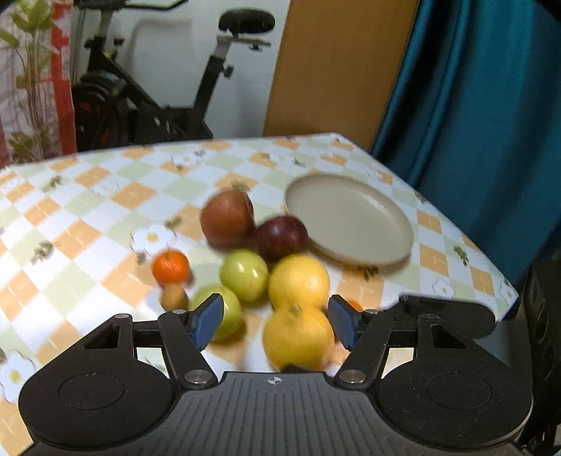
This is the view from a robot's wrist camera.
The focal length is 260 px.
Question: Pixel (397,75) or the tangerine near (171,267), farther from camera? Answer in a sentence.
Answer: From the camera's viewpoint, the farther of pixel (397,75) and the tangerine near (171,267) is pixel (397,75).

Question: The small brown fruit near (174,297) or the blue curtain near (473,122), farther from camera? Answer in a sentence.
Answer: From the camera's viewpoint, the farther of the small brown fruit near (174,297) and the blue curtain near (473,122) is the blue curtain.

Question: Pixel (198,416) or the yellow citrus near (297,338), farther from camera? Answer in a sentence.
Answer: From the camera's viewpoint, the farther of pixel (198,416) and the yellow citrus near (297,338) is the yellow citrus near (297,338).

